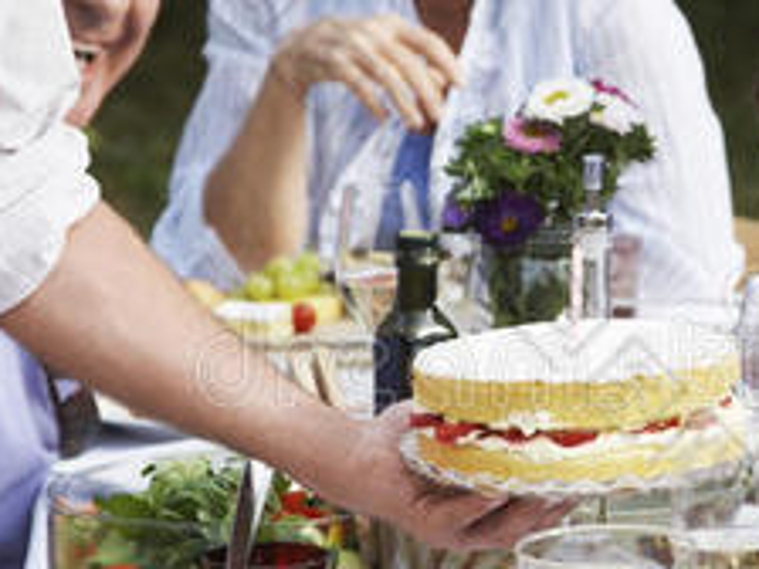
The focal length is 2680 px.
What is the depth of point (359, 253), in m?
4.078
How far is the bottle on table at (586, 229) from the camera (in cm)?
351.6
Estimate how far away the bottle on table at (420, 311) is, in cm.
327.3
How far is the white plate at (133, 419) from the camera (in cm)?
403.9
